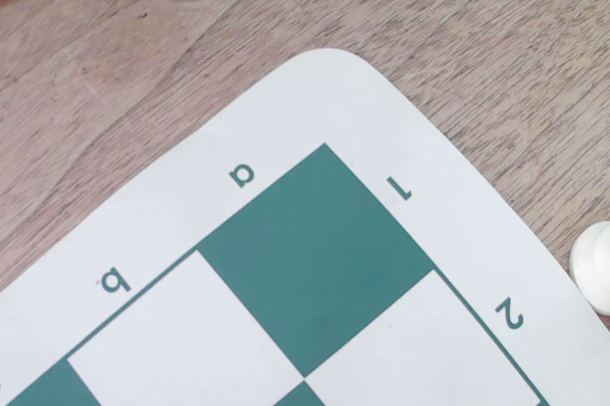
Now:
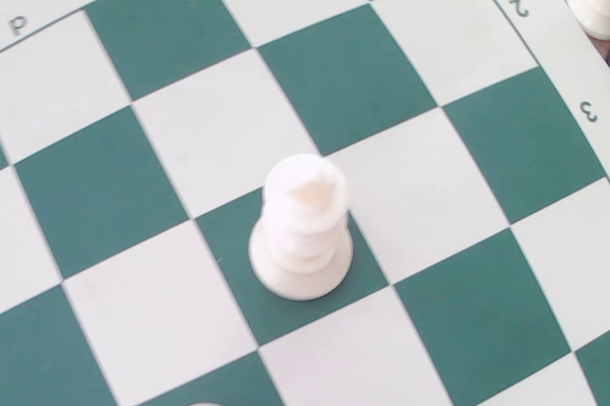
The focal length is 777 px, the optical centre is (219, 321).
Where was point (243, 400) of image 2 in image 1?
out of view
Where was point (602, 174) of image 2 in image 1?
out of view
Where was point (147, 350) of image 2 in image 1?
out of view
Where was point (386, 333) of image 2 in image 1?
out of view
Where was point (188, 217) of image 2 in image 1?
out of view
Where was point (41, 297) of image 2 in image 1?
out of view
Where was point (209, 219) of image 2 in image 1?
out of view
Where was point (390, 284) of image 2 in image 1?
out of view
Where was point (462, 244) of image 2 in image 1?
out of view
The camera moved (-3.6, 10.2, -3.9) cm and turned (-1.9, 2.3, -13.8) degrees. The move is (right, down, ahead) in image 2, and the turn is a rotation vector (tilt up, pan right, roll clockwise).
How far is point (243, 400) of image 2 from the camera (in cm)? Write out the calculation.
Match in image 1: out of view, so can't triangulate
Depth by eye ≈ 18.9 cm
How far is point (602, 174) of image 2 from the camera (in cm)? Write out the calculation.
Match in image 1: out of view, so can't triangulate
Depth by eye ≈ 19.0 cm
